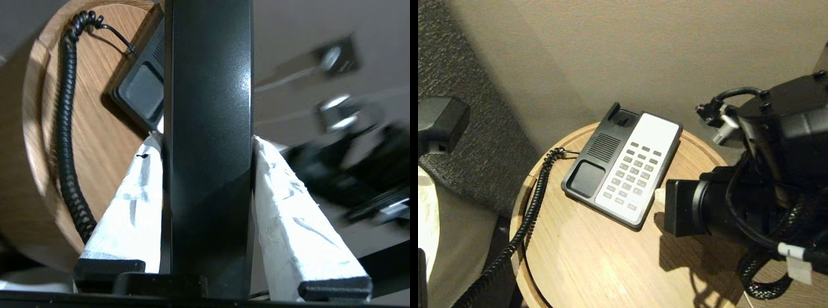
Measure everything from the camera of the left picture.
The camera sees the surface at (87, 83) at a depth of 0.295 m.
The surface at (39, 177) and the surface at (263, 101) differ in depth, and the closer of them is the surface at (39, 177).
From the viewpoint of this photo, the handset at (207, 107) is 0.122 m away.
The surface at (51, 249) and the surface at (356, 45) differ in depth, and the closer of them is the surface at (51, 249).
The estimated depth of the surface at (143, 107) from the camera is 0.315 m.
The surface at (148, 92) sits 0.320 m from the camera.
